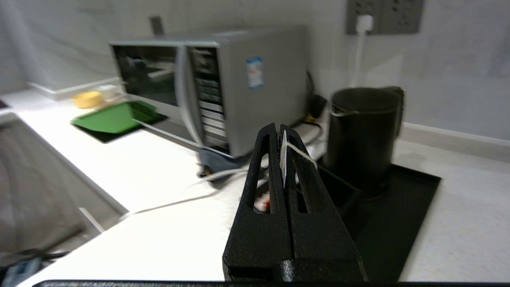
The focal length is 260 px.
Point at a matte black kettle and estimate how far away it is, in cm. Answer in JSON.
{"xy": [367, 108], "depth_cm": 41.6}
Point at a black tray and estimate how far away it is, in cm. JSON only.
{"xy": [383, 220], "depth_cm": 43.6}
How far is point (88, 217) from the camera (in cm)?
115.6
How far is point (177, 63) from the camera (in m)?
0.56
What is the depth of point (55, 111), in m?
1.14
